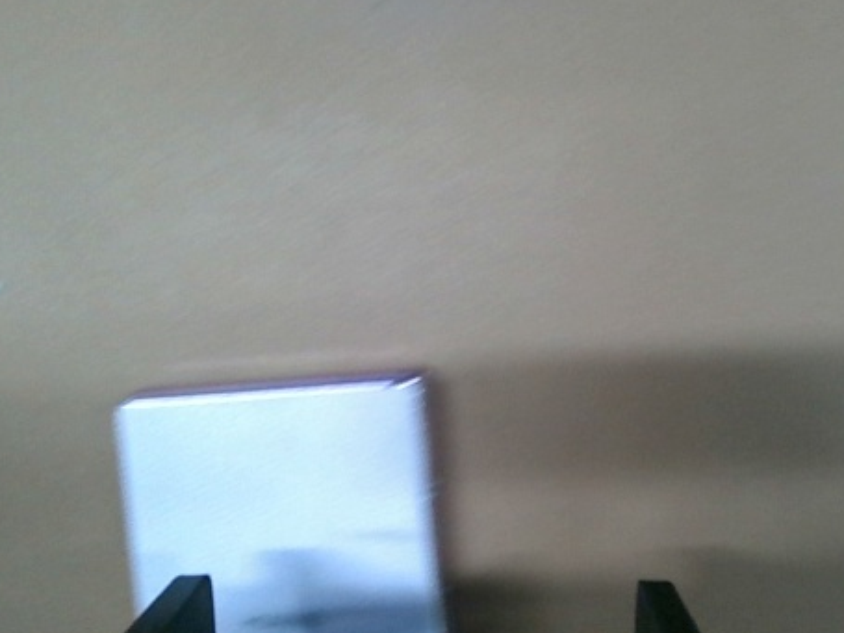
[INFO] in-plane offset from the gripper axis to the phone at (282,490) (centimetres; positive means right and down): -3.6, -2.2
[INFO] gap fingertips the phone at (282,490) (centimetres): 4.4
